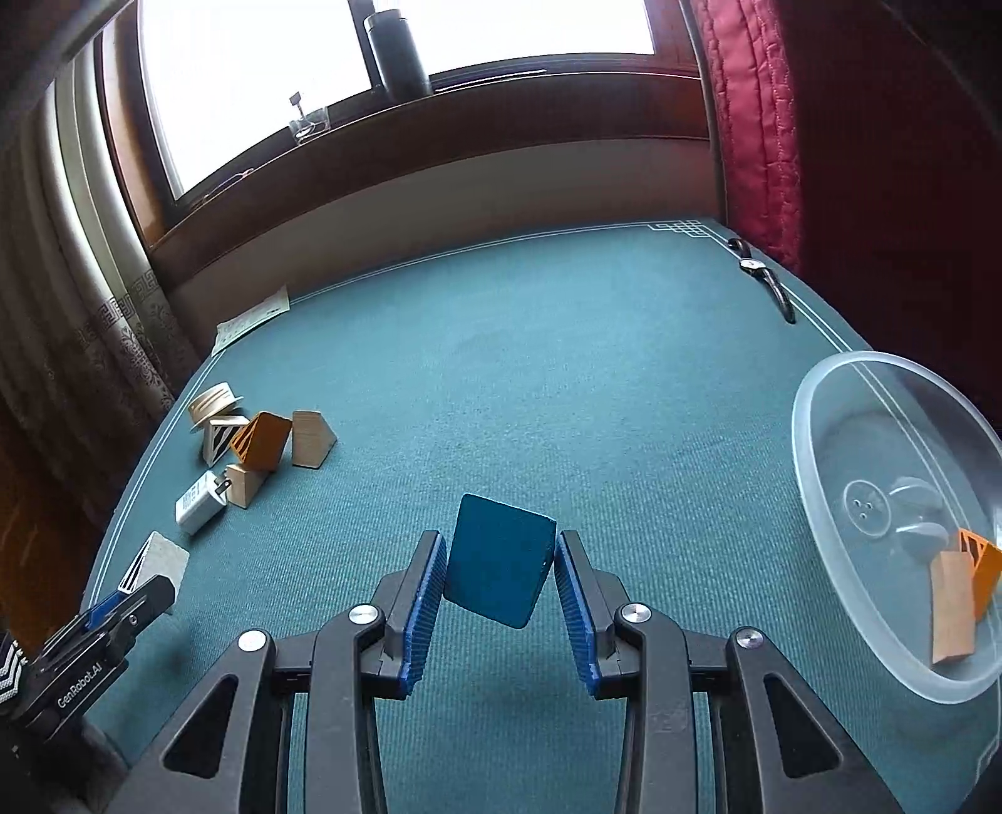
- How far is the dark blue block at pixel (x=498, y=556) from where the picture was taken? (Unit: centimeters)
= 10.8
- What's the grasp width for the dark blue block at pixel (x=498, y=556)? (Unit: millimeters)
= 30
